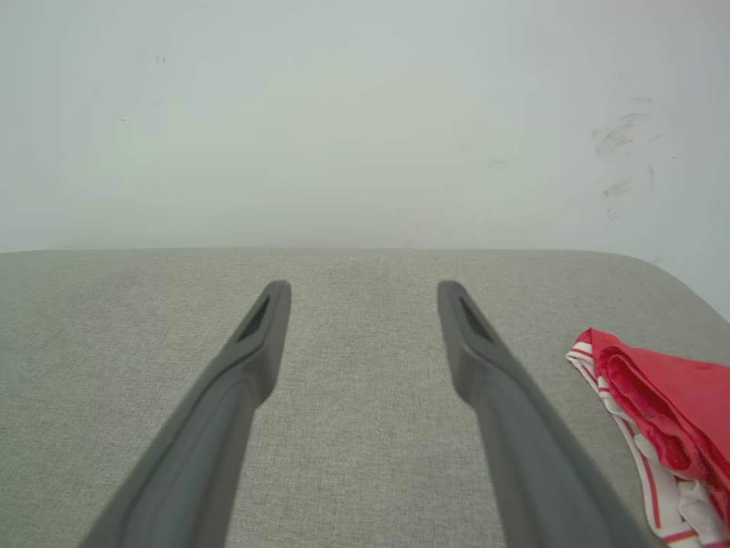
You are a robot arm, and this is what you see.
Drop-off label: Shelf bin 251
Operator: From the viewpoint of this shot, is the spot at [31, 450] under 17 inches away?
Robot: Yes.
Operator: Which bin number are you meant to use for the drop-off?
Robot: I'm meant to use bin 251.
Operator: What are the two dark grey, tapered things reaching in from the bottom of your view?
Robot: My gripper's fingers
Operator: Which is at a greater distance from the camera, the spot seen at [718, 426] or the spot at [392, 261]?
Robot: The spot at [392, 261].
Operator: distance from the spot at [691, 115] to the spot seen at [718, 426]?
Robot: Approx. 22.0 inches.
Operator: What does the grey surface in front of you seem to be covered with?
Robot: It seems to be covered with a woven grey fabric.
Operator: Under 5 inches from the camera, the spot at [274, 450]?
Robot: No.
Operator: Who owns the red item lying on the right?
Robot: I can't tell who owns it from the photo.
